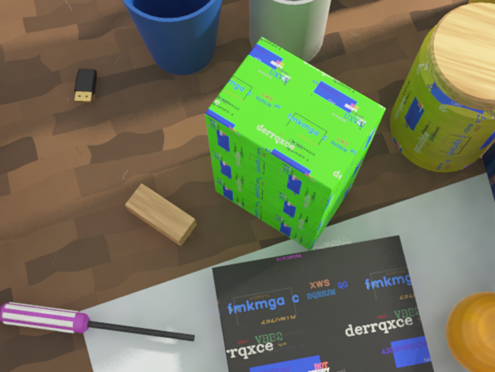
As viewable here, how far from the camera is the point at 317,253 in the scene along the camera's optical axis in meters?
0.541

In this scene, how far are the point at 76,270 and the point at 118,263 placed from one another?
0.034 metres

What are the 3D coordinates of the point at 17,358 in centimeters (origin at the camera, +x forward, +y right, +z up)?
(53.9, -18.0, -13.4)

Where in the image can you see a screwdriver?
(70, 321)

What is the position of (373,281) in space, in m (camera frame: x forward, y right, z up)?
(0.534, 0.097, -0.074)

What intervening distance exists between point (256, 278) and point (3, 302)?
20.4 centimetres

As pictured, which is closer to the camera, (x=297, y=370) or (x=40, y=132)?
(x=297, y=370)

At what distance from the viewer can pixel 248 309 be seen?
52.7 cm

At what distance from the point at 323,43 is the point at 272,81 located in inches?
8.07

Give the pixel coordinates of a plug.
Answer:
(85, 85)

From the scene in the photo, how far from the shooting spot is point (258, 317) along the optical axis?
0.525m

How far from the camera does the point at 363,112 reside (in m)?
0.434

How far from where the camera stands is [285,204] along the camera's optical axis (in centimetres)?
49.7

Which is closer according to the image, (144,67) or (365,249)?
(365,249)

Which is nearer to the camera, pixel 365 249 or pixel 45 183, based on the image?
pixel 365 249

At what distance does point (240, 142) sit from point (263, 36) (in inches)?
6.93

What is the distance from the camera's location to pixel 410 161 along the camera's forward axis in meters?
0.591

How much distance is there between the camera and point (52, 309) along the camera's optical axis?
1.767 ft

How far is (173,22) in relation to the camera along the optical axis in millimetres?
515
